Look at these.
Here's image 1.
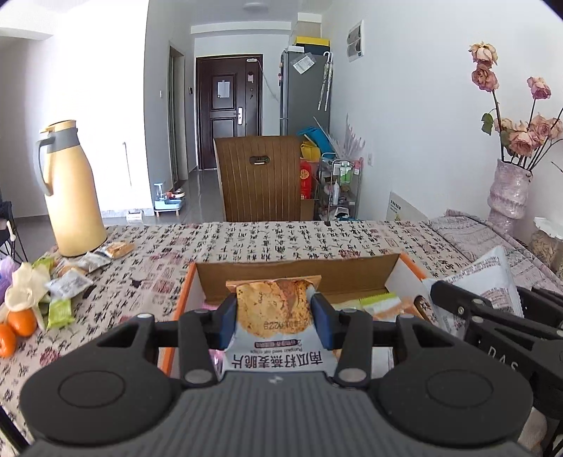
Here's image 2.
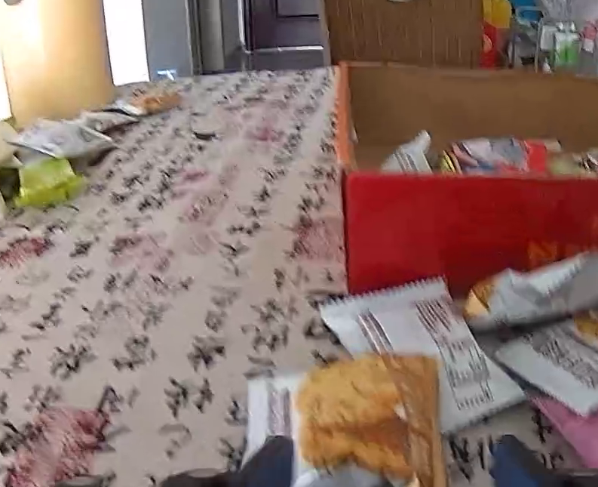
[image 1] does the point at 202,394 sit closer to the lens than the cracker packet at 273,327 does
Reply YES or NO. YES.
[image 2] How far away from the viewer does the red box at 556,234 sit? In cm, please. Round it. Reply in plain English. Depth: 25 cm.
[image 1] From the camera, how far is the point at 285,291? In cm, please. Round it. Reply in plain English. Estimated at 14 cm.
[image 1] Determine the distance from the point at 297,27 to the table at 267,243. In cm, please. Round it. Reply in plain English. Best guess: 369 cm.
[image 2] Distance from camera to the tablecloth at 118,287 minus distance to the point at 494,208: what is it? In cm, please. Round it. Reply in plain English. The tablecloth at 118,287 is farther by 6 cm.
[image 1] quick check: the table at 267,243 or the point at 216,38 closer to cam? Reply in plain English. The table at 267,243 is closest.
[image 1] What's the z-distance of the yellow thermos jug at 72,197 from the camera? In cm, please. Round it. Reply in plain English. That's 45 cm.
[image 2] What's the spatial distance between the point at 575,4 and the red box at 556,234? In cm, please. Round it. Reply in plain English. I'd say 236 cm.
